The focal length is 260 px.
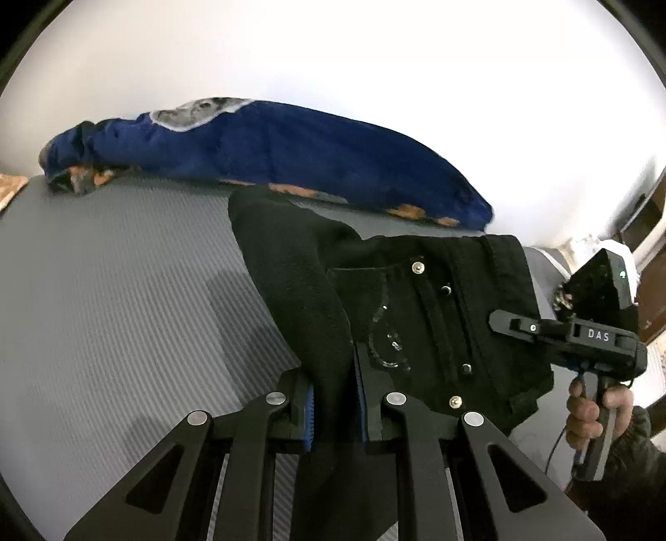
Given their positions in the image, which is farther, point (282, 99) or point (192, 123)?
point (282, 99)

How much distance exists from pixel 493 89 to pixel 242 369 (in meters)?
0.57

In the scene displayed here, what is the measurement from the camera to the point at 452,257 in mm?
185

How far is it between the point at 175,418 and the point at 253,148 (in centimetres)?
27.4

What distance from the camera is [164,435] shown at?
0.13 m

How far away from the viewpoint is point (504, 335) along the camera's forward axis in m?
0.17

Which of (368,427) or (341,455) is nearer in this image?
(368,427)

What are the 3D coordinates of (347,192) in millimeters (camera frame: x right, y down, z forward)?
(19, -118, 328)

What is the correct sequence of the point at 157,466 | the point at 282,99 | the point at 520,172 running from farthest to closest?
the point at 520,172 > the point at 282,99 > the point at 157,466

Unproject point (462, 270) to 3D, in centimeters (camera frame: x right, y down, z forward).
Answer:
(10.0, -0.8, 18.0)

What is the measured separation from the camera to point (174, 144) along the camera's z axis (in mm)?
219

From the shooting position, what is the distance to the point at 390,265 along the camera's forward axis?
0.593 ft

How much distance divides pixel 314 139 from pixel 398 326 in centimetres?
23.7

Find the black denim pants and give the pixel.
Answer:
(437, 316)

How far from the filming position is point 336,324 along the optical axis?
0.343 ft

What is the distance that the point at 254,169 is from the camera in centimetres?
27.0

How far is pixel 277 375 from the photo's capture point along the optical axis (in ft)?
0.62

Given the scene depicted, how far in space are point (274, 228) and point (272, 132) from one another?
0.19m

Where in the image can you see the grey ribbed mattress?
(108, 300)
